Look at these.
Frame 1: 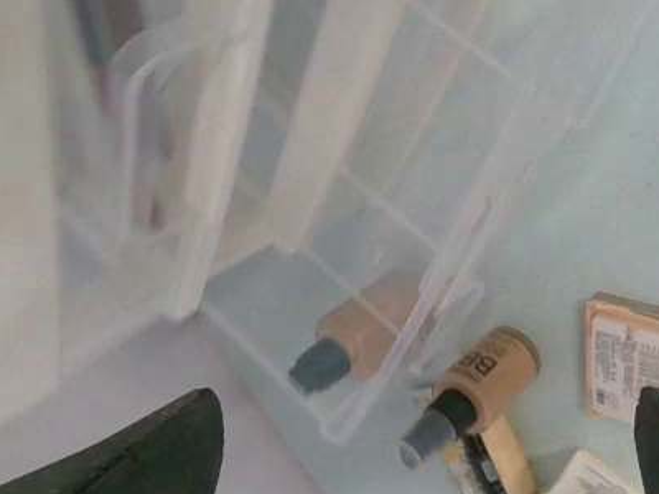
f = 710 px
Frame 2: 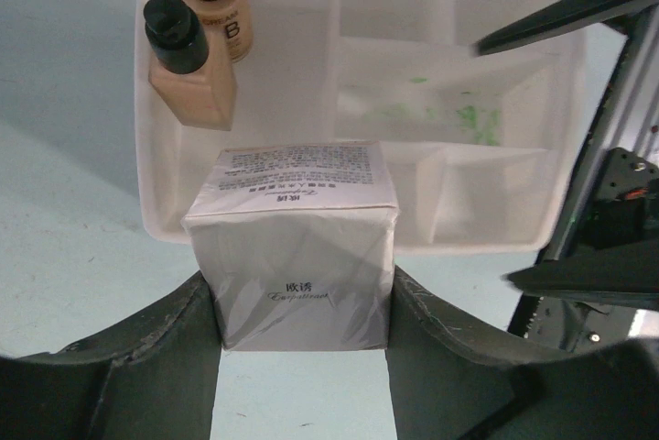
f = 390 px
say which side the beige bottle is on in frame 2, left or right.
Left.
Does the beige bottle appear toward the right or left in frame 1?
Right.
